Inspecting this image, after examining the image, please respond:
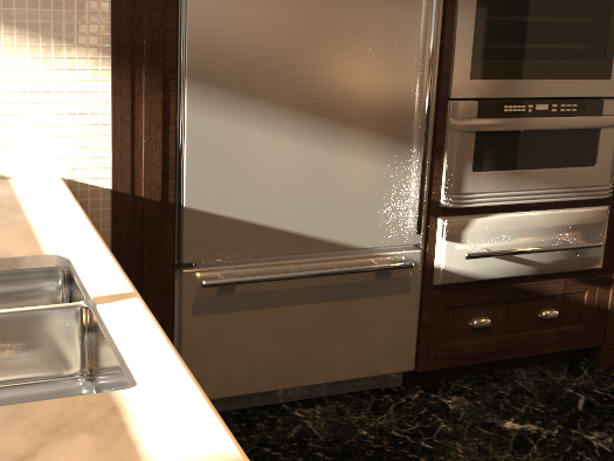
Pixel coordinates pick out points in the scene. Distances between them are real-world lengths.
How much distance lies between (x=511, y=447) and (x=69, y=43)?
1.95m

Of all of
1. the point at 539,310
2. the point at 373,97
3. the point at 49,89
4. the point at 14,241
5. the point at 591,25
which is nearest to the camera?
the point at 14,241

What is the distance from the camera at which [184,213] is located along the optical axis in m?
3.35

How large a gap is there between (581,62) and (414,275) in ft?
3.29

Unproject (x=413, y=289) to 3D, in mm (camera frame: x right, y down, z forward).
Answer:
(389, 215, 3755)

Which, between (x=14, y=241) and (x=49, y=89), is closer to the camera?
(x=14, y=241)

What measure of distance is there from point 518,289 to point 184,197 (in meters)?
1.38

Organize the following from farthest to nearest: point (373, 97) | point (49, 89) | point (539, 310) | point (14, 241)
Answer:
point (539, 310), point (373, 97), point (49, 89), point (14, 241)

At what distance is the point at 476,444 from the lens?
355 cm

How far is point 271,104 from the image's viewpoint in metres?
3.35

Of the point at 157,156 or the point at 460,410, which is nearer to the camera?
the point at 157,156

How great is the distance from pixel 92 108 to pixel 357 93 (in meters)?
0.86

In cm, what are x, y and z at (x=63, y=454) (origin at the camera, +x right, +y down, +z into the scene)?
(-36, 33, 161)

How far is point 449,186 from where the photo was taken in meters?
3.66

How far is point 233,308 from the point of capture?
351cm

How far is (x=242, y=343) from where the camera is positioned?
3565mm

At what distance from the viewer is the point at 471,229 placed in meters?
3.75

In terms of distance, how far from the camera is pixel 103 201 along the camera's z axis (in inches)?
128

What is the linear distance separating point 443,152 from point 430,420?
0.96m

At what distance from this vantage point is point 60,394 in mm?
2282

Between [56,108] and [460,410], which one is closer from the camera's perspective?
[56,108]

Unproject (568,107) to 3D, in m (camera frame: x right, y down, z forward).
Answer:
(0.97, -0.46, 3.75)

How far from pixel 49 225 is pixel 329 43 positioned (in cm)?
114
